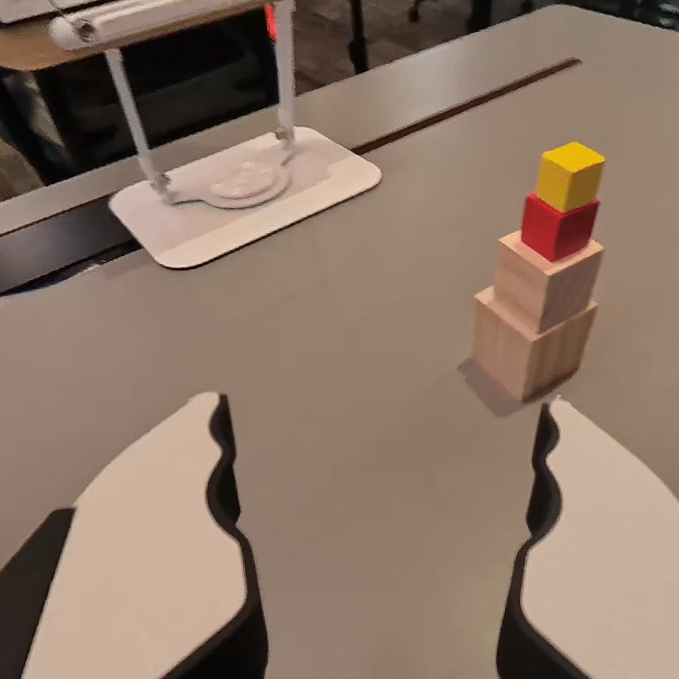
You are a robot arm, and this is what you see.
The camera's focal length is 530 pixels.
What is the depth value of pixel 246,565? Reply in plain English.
The distance between the camera and pixel 246,565 comes out to 74 mm.

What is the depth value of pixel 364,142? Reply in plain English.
The distance between the camera and pixel 364,142 comes out to 607 mm.

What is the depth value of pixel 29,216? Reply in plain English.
The distance between the camera and pixel 29,216 comes out to 568 mm.

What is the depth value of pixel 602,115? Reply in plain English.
The distance between the camera and pixel 602,115 comes out to 590 mm.

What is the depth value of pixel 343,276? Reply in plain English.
The distance between the camera and pixel 343,276 comes out to 438 mm.

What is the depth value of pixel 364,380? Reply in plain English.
The distance between the camera and pixel 364,380 comes out to 349 mm.

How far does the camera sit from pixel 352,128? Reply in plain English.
The camera sees pixel 352,128 at a depth of 633 mm.

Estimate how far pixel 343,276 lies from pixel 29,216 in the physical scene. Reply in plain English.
As the crow flies, pixel 29,216 to pixel 343,276 is 330 mm.

